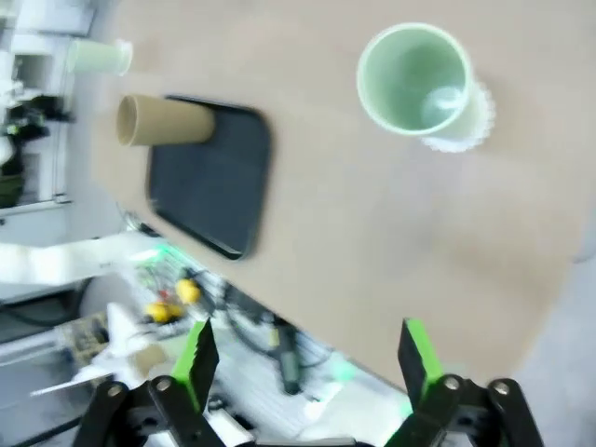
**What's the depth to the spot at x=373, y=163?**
The depth is 0.415m.

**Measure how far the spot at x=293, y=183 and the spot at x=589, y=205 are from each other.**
That's roughly 0.394m.

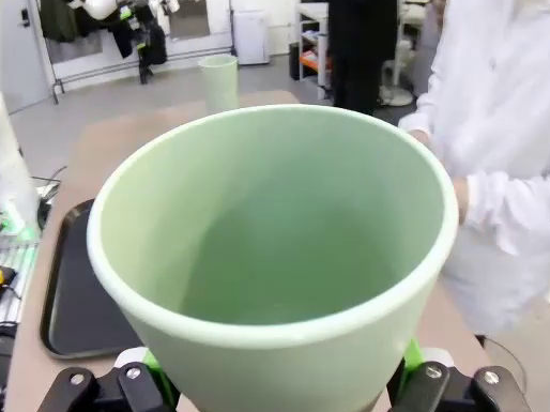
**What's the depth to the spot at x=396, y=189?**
The depth is 0.102m.

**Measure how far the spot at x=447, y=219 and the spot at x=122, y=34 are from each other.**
That's roughly 4.067m.

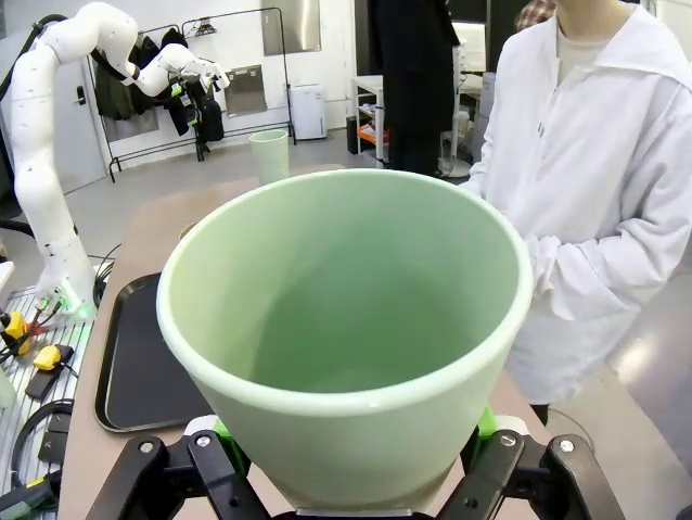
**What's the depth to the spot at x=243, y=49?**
The depth is 3.544m.

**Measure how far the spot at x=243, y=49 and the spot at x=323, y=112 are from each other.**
That's roughly 1.092m.

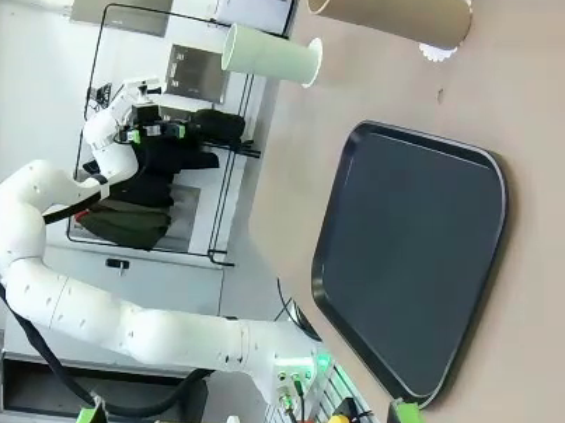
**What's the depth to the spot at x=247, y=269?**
The depth is 4.002m.

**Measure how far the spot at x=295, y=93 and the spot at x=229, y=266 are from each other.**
That's roughly 3.605m.

